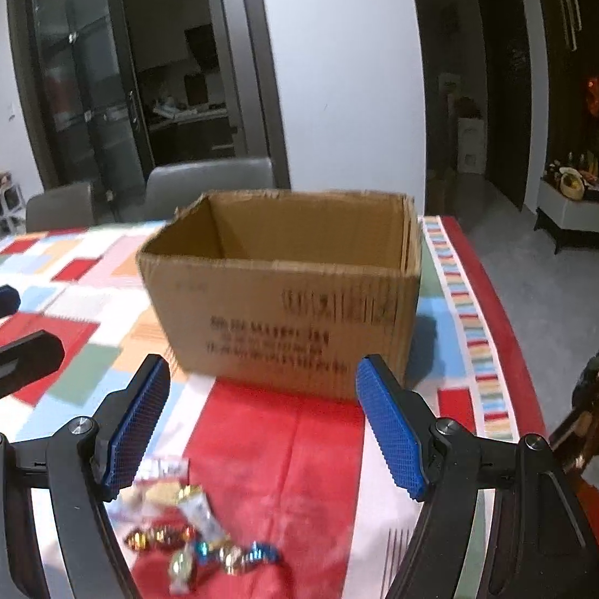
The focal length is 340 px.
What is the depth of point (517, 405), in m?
0.236
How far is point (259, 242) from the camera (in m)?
0.400
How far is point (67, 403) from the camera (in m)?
0.328
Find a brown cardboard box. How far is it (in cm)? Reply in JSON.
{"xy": [274, 288], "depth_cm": 24.0}
